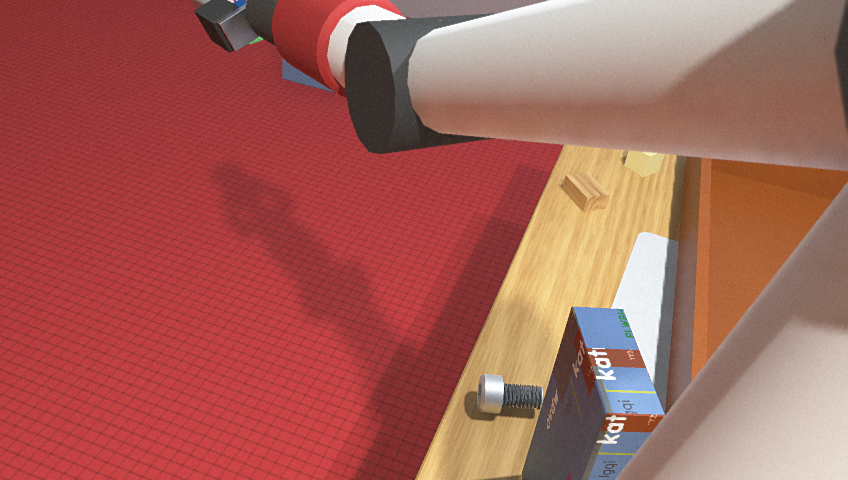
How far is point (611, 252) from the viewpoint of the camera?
855 mm

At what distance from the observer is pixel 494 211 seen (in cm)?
210.6

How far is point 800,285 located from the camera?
161mm

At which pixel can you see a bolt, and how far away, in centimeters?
(506,394), 63.8 centimeters

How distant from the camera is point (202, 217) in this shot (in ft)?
6.338

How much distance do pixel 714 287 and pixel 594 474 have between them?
420mm

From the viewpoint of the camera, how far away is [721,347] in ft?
0.646

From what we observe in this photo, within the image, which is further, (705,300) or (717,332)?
(717,332)

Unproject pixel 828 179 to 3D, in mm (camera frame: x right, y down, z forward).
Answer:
(507, -76, 988)

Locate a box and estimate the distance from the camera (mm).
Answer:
(593, 401), 451 mm

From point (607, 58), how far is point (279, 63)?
2.598 meters

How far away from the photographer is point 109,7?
2915 mm

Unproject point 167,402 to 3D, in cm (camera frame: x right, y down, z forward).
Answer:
(-47.4, 30.0, 145.7)

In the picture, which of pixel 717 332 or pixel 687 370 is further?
pixel 717 332

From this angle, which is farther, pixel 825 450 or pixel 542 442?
pixel 542 442

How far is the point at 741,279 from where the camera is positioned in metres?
0.836

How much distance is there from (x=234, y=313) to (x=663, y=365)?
1.137 metres

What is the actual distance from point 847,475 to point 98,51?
9.152 feet

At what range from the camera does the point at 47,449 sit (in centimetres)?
134.5
